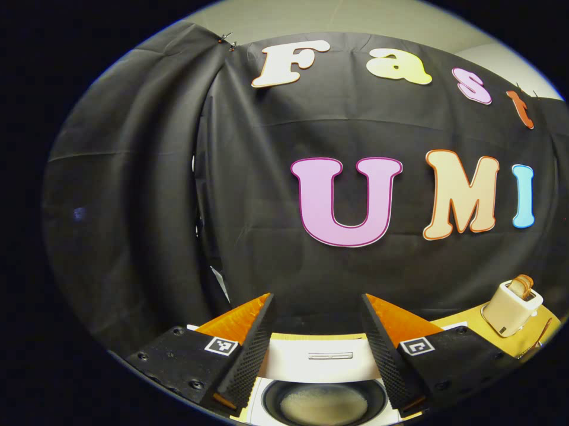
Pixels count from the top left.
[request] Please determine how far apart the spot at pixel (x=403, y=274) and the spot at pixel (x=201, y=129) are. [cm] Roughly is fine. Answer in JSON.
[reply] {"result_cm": 79}
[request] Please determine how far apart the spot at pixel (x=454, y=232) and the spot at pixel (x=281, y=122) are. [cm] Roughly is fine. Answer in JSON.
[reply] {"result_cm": 65}
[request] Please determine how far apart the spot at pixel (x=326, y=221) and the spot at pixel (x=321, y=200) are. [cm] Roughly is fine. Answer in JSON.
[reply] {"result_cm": 7}
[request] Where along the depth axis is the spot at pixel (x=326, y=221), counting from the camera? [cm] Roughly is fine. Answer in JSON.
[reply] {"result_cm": 50}
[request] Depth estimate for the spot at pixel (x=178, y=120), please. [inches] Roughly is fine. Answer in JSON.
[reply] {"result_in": 16}
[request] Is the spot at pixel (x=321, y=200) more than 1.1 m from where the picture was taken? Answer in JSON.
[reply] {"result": false}
